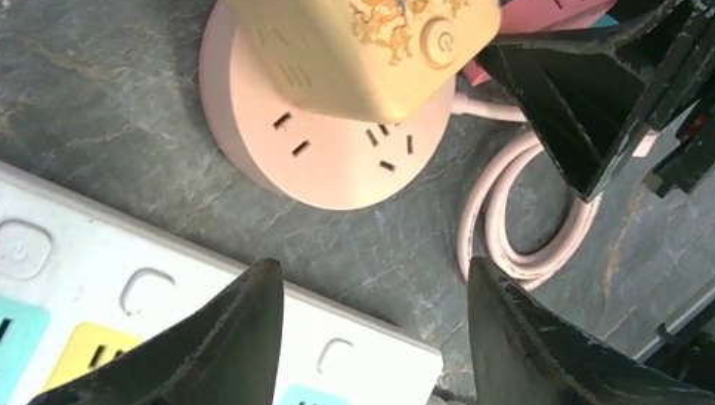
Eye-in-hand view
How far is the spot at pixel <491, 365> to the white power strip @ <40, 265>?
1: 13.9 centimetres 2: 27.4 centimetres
1
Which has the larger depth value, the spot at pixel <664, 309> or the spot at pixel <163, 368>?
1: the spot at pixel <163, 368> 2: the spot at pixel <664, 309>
2
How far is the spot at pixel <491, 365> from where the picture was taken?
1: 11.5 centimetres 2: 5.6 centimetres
1
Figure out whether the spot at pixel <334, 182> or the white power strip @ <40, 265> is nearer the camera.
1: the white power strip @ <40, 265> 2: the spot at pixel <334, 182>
1
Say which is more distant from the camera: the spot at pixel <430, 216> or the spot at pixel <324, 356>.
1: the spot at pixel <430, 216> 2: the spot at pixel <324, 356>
1
